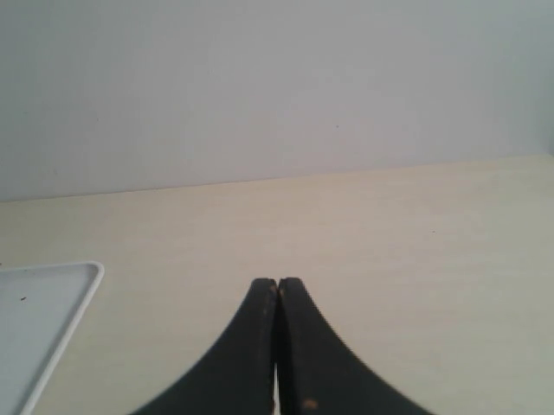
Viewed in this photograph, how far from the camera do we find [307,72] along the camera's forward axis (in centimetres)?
60.0

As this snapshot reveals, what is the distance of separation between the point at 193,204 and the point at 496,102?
0.469 meters

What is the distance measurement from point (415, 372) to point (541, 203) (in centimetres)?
35.0

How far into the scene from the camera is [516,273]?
0.452 m

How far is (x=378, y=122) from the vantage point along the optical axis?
0.640 metres

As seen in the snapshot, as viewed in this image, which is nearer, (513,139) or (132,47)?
(132,47)

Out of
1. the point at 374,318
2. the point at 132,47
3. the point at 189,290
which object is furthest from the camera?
the point at 132,47

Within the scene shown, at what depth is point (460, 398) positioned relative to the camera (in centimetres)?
33.0

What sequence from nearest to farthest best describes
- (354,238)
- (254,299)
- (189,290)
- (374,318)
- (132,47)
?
(254,299)
(374,318)
(189,290)
(354,238)
(132,47)

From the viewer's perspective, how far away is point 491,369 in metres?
0.351

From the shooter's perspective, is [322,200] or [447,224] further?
[322,200]

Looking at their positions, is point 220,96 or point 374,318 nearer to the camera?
point 374,318

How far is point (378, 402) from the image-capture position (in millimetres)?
64

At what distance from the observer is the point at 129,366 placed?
0.381m

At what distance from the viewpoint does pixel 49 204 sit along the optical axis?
666 mm

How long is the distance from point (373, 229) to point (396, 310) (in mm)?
143

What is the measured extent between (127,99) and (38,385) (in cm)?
38.9

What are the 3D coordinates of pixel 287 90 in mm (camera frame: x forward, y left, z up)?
(613, -18, 145)

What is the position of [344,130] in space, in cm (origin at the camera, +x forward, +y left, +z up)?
(64.5, -10.5, 9.3)

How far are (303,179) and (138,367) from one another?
0.392 m

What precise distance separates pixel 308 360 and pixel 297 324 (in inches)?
0.53

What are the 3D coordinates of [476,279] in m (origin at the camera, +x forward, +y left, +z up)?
(0.448, -0.209, -0.092)

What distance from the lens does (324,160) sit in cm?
67.1
